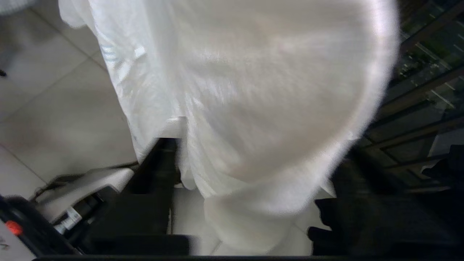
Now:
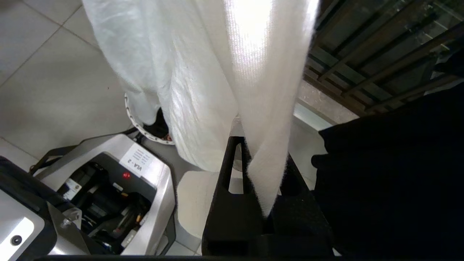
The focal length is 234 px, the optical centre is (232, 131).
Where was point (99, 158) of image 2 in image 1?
[103, 190]
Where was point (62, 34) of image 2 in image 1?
[90, 65]
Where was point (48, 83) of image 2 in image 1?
[67, 108]
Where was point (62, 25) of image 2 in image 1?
[91, 57]
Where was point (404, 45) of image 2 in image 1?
[406, 123]
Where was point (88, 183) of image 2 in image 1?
[88, 213]
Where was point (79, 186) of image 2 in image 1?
[78, 215]
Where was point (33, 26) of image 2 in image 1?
[65, 55]
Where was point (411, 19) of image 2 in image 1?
[413, 102]
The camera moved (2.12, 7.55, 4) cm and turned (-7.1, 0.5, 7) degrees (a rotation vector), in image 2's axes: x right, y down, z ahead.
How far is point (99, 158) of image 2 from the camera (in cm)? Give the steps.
In image 1: (103, 190)
Lens distortion: small
With the camera's turn undone = (103, 190) rotated by (7.1, -0.5, -7) degrees = (110, 175)
Shift in y = 175 − 158 = 17 px
Pixels from centre = 175 − 131 = 44 px
Depth = (focal length × move down − pixels from centre × move ahead) ÷ shift = (234 × 7.55 − 44 × 4) ÷ 17 = (1766.7 − 176) ÷ 17 = 1590.7 ÷ 17 = 93.6 cm
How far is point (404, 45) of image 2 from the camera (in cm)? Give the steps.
In image 1: (406, 123)
Lens distortion: small
With the camera's turn undone = (406, 123) rotated by (7.1, -0.5, -7) degrees = (402, 73)
Shift in y = 73 − 45 = 28 px
Pixels from centre = 73 − 131 = -58 px
Depth = (focal length × move down − pixels from centre × move ahead) ÷ shift = (234 × 7.55 − (-58) × 4) ÷ 28 = (1766.7 − (-232)) ÷ 28 = 1998.7 ÷ 28 = 71.4 cm
